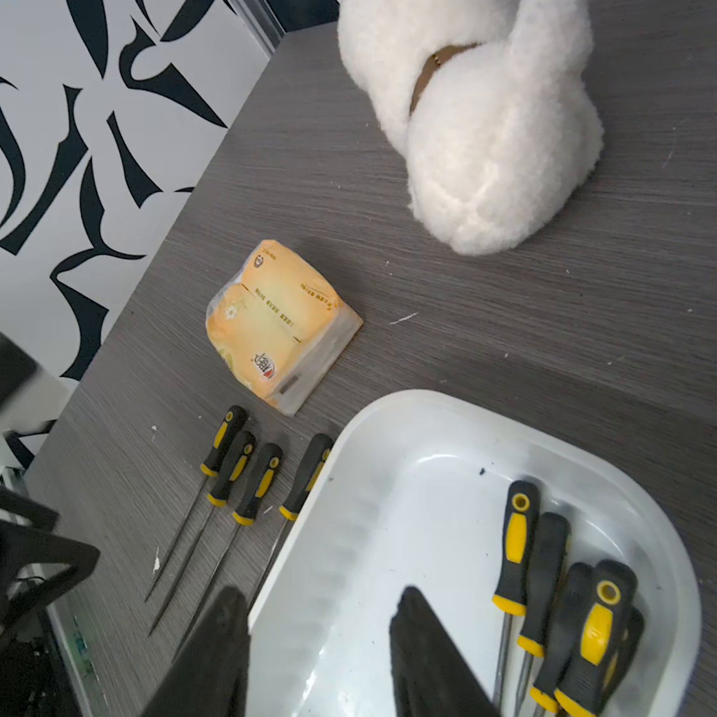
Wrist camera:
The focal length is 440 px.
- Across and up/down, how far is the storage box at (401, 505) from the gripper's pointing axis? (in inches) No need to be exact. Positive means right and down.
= [2, 4]
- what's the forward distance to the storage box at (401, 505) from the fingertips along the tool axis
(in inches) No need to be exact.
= 5
